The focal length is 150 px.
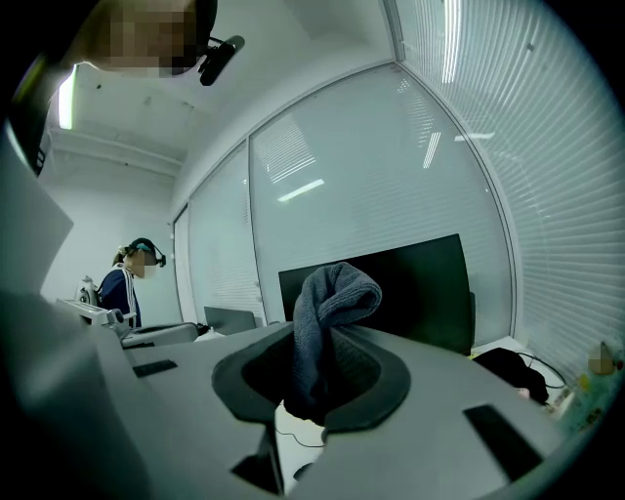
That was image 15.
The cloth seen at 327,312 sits 90 millimeters from the camera.
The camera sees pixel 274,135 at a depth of 918 millimeters.
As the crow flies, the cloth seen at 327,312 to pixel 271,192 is 923 millimeters.
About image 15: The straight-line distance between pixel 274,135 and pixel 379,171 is 826 millimeters.
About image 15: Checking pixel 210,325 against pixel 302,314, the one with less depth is pixel 302,314.
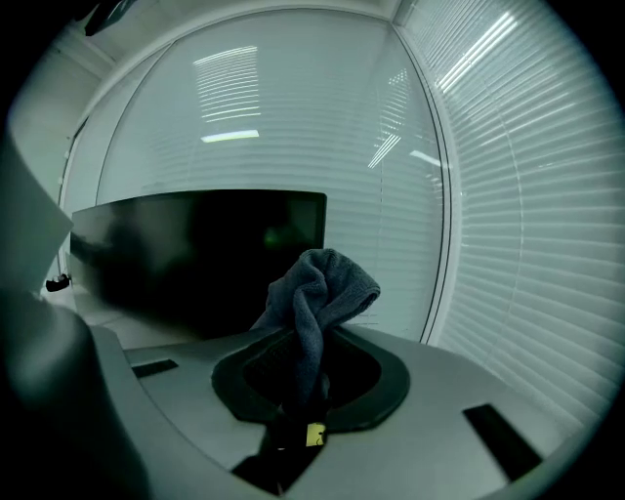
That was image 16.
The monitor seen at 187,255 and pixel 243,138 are 306 millimeters apart.
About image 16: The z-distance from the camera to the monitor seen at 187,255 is 115 millimeters.
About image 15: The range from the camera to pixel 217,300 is 1147 millimeters.
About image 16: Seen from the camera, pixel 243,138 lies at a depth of 274 millimeters.
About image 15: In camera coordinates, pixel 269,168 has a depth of 913 millimeters.
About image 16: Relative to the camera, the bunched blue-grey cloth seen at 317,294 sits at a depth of 96 millimeters.
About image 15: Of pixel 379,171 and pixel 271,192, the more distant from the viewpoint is pixel 271,192.
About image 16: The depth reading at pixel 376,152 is 287 millimeters.
